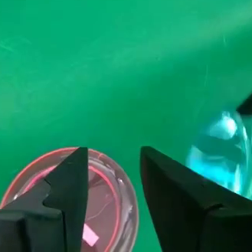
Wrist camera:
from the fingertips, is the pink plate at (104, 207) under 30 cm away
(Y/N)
Y
